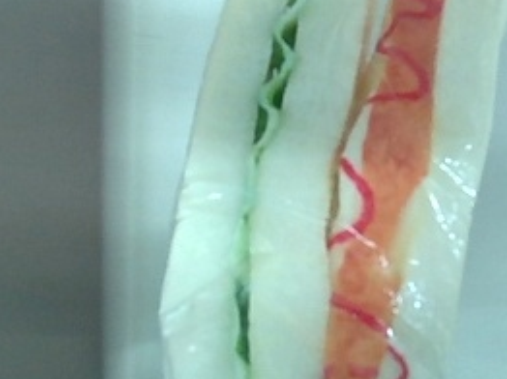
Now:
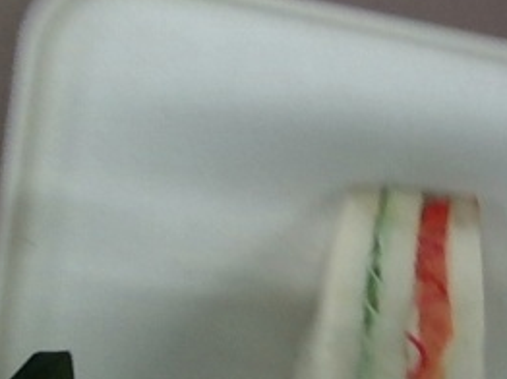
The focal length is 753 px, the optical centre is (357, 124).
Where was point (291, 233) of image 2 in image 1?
out of view
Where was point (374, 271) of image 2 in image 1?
moved
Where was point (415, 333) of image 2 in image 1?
moved
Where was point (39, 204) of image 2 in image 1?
out of view
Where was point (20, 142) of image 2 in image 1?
out of view
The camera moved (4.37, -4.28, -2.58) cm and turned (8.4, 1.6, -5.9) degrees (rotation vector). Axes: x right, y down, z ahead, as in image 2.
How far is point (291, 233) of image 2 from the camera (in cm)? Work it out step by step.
Same point in image 1: out of view, so can't triangulate
Estimated depth ≈ 26.9 cm
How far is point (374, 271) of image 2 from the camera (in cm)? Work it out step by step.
Same point in image 1: it moved, so can't triangulate
Estimated depth ≈ 22.6 cm
